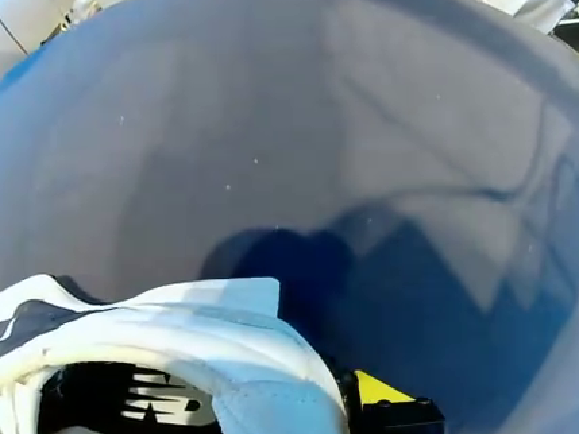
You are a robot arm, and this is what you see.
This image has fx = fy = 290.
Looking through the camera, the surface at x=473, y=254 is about 15 cm away.
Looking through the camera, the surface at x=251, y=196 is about 16 cm away.
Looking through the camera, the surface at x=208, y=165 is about 17 cm away.
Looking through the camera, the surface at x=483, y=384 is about 13 cm away.
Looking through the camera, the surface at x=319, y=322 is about 14 cm away.
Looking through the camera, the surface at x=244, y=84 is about 19 cm away.
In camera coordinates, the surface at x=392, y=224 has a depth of 16 cm.
